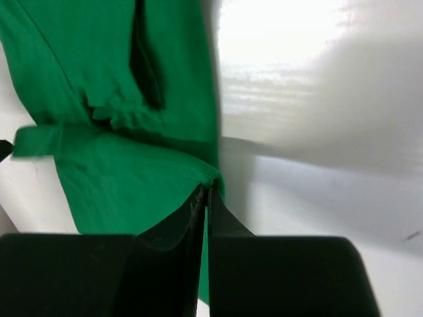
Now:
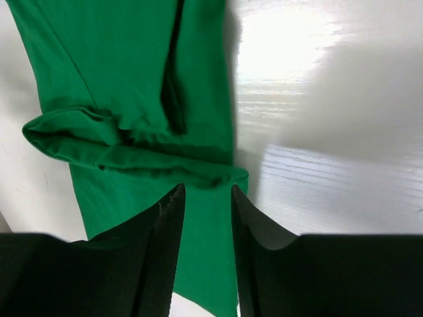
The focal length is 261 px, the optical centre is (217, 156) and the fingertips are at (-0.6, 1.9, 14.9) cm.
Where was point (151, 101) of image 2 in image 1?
[121, 70]
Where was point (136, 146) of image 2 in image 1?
[117, 134]
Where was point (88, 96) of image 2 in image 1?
[60, 71]
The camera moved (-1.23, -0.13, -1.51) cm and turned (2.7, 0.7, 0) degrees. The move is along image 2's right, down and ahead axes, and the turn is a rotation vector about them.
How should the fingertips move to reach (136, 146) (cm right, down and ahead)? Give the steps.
Same point in image 1: (117, 134)
Lens distortion: small
With the camera's turn undone = (117, 134) rotated by (-2.7, -0.7, 0) degrees = (114, 146)
Disparity in x = 114 - 136 = -22 px
Pixels from centre = 114 - 217 = -103 px
Depth = (focal length * move right - pixels from centre * move ahead) / disparity = (261 * (-1.23) - (-103) * (-1.51)) / (-22) = (-321.03 - 155.53) / (-22) = -476.56 / (-22) = 21.7 cm
Right of the camera = (x - centre x) * depth / focal length = (136 - 217) * 21.7 / 261 = -6.7 cm
Down from the camera = (y - centre y) * depth / focal length = (146 - 156) * 21.7 / 261 = -0.8 cm
Offset = (right, down, depth) - fingertips = (-6.7, -0.8, 21.7) - (-0.6, 1.9, 14.9) = (-6.1, -2.7, 6.8) cm
Between the fingers? no
